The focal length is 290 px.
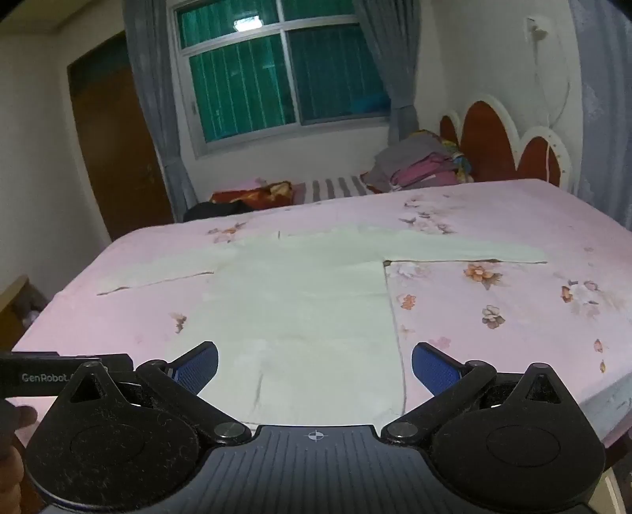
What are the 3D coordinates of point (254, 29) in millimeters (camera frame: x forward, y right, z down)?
(1715, -479, -1934)

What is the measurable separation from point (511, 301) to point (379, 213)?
479mm

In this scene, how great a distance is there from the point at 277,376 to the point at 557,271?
57.5 cm

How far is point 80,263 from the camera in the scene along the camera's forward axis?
214.9cm

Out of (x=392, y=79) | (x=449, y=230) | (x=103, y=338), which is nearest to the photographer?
(x=103, y=338)

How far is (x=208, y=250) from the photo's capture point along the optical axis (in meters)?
0.772

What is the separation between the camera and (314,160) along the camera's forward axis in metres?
2.242

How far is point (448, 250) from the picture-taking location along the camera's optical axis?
59.5 cm

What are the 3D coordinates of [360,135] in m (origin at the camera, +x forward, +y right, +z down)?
(2.137, 0.366, -1.091)

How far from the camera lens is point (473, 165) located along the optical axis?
5.329 ft

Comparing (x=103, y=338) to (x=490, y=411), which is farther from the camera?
(x=103, y=338)

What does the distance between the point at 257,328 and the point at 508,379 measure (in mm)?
434

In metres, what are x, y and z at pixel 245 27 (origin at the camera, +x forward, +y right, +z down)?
(1.703, -0.552, -1.968)

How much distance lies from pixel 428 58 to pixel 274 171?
1.615 meters

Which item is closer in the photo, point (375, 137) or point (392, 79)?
point (392, 79)

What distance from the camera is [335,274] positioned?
0.579 meters

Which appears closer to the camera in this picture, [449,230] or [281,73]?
[449,230]

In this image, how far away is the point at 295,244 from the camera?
2.361ft

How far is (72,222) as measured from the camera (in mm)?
2034

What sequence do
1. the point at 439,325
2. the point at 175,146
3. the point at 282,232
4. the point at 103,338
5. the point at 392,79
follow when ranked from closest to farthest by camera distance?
the point at 439,325 < the point at 103,338 < the point at 282,232 < the point at 392,79 < the point at 175,146

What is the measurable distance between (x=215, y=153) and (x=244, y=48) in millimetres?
932

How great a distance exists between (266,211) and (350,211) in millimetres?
303

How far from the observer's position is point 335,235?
2.403 feet
